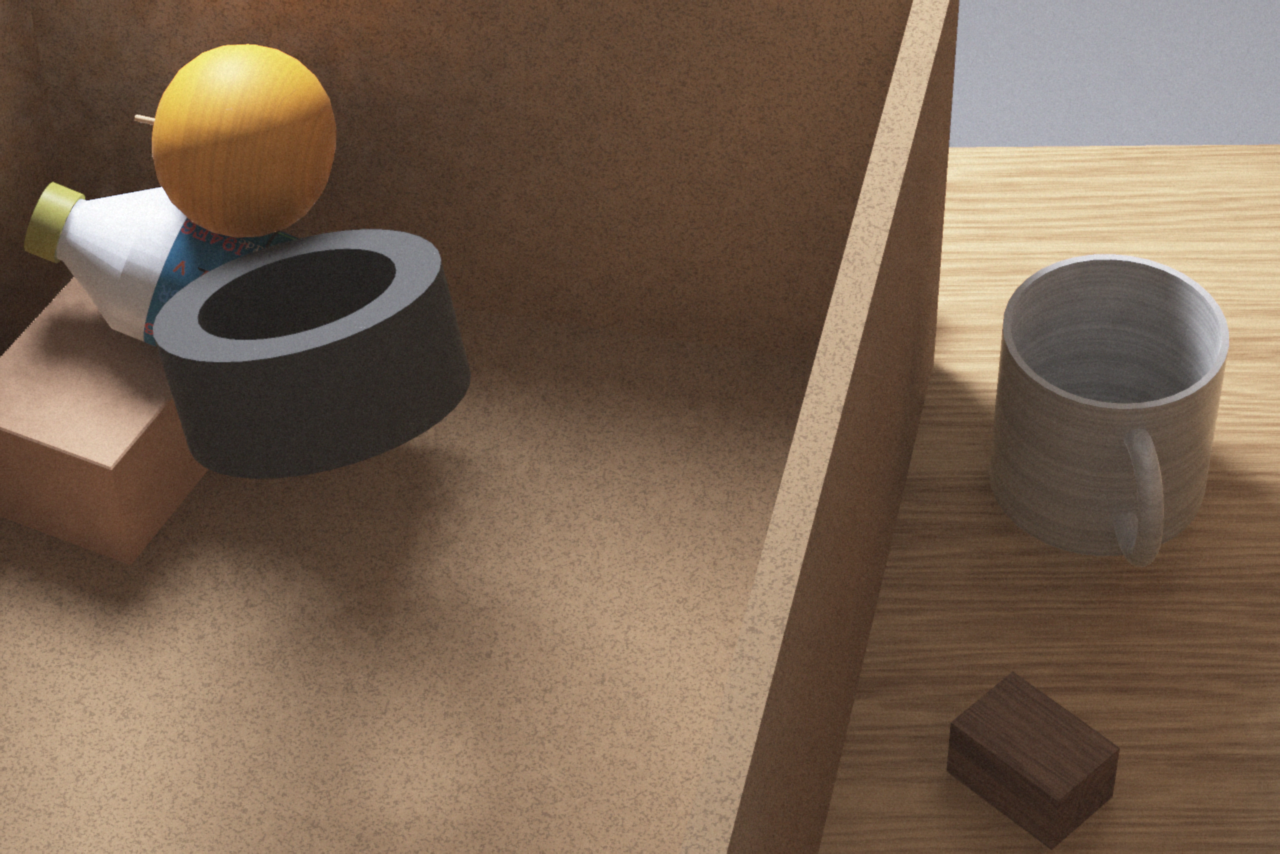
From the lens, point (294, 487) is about 1.27 m away.
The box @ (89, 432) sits 1.21 m from the camera.
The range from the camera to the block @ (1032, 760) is 1.13 m.
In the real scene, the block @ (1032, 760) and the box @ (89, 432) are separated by 0.39 m, point to point.
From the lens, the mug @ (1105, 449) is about 1.20 m away.
